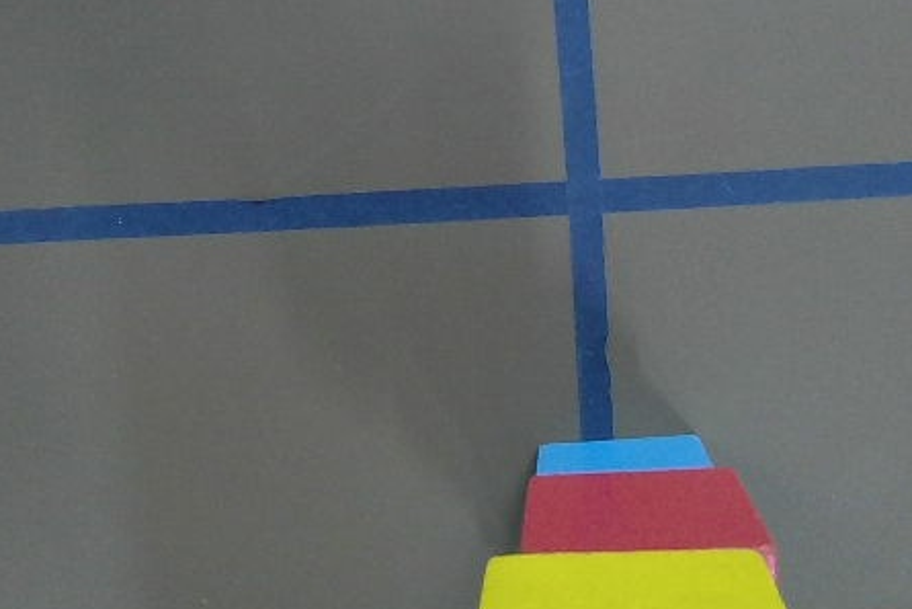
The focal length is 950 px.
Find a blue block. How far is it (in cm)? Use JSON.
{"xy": [677, 450], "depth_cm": 27.0}
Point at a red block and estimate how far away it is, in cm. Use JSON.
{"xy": [681, 507], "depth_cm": 22.3}
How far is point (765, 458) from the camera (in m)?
0.285
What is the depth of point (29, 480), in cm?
28.6
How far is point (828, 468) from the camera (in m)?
0.285
